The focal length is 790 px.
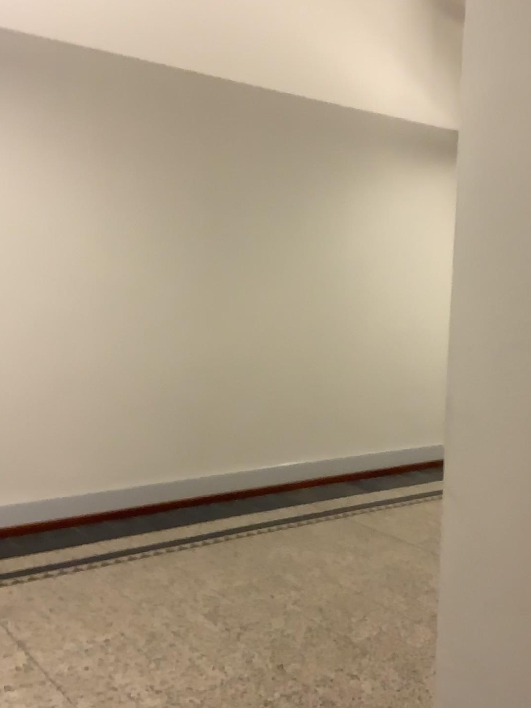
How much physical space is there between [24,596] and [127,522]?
1.19 meters

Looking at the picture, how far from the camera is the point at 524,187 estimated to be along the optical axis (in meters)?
1.72

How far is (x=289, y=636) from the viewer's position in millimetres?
3544

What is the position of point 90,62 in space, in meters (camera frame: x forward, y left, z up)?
(4.92, 1.10, 1.83)

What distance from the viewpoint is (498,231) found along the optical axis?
5.85 feet

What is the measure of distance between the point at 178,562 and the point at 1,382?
4.94 feet

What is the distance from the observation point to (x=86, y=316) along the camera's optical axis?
16.5 feet

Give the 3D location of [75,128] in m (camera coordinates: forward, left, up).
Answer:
(4.89, 1.18, 1.40)

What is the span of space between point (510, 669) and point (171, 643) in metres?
1.97

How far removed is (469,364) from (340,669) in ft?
6.17

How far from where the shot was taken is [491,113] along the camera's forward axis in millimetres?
1785

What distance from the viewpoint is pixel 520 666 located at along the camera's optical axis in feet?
5.80

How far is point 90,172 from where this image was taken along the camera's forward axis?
4974mm

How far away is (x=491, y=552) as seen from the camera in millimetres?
1826

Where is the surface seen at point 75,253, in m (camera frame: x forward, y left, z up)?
(4.95, 1.18, 0.63)

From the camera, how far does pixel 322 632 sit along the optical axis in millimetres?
3593

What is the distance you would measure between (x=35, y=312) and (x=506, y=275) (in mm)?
3633
